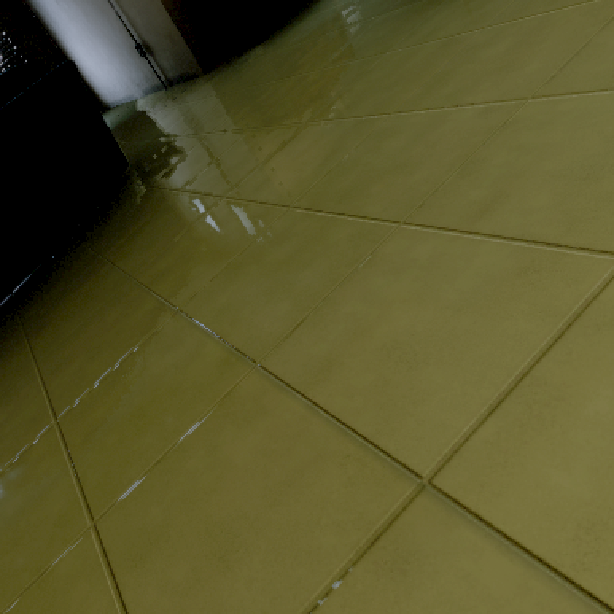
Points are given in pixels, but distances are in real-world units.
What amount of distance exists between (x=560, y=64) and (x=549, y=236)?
2.40 ft

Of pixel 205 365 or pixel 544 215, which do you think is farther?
pixel 205 365

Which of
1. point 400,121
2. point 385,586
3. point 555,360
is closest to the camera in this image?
point 385,586

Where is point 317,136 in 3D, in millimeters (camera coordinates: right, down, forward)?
(25, -668, 2056)

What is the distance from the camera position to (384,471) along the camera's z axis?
32.0 inches

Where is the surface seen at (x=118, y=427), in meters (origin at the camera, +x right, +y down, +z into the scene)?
(-0.49, 0.31, 1.24)

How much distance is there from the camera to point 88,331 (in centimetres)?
178

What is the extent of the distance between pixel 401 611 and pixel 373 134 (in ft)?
4.91

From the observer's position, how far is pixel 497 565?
25.6 inches

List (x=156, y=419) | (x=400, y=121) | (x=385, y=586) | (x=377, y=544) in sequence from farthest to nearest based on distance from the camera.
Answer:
(x=400, y=121)
(x=156, y=419)
(x=377, y=544)
(x=385, y=586)

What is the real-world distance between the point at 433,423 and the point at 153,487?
58 cm

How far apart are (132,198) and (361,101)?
57.5 inches

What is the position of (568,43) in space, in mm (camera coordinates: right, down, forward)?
(707, -727, 1573)

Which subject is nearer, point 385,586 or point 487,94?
point 385,586

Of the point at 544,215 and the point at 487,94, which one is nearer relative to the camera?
the point at 544,215

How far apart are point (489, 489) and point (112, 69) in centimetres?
718

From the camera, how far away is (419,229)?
1.25 meters

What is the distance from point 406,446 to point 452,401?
0.10 m

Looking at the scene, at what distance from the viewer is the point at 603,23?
5.11 ft

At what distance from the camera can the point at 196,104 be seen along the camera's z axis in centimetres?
395

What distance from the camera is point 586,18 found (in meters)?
1.64

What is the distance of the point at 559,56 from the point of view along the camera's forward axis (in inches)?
60.8

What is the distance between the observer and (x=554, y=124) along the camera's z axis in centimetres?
131
